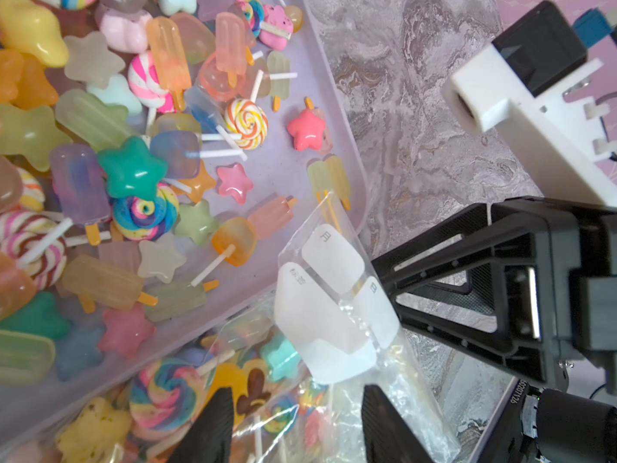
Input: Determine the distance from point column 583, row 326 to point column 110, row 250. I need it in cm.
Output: 18.9
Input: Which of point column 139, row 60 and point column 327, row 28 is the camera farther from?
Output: point column 327, row 28
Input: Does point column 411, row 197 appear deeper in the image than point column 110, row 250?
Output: yes
